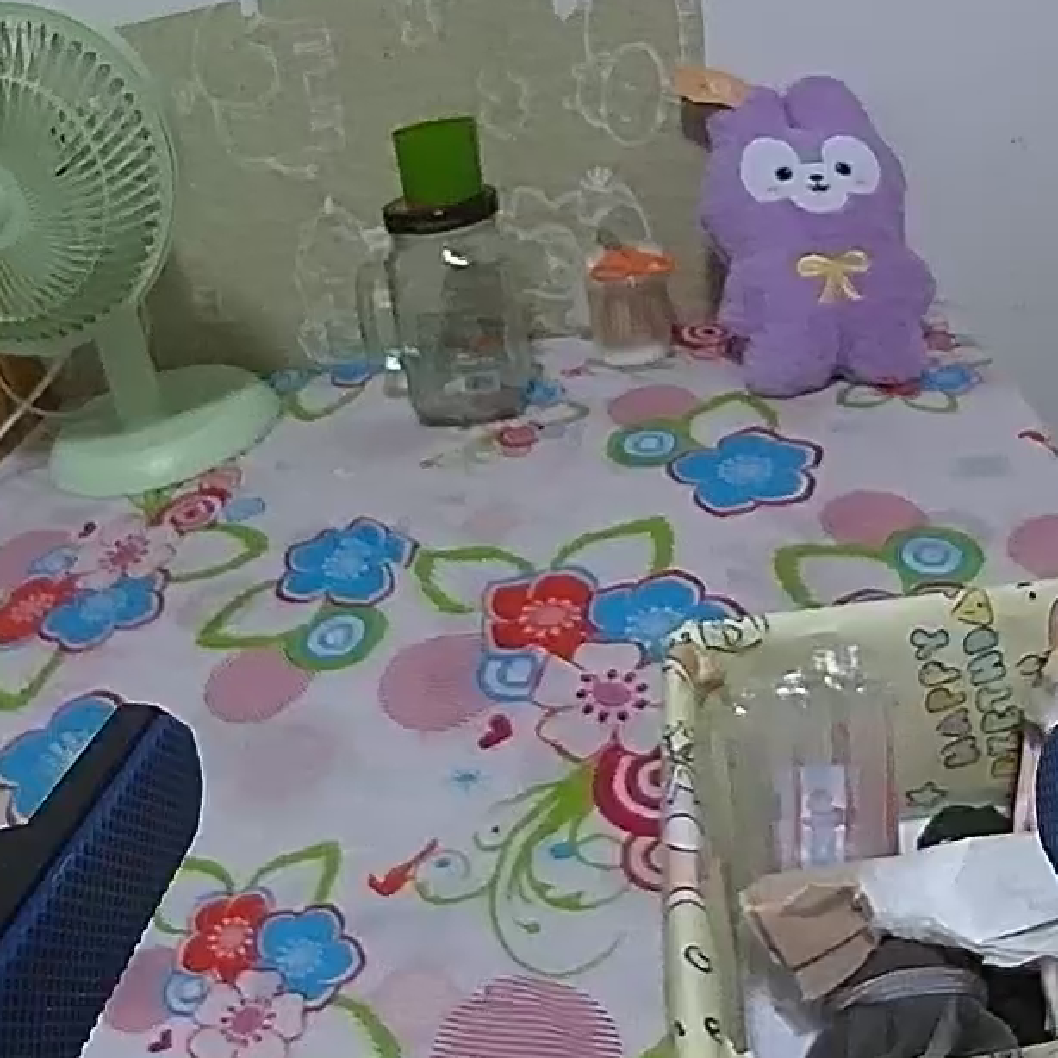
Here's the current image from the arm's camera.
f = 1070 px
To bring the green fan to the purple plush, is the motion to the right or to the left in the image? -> right
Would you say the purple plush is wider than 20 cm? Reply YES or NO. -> NO
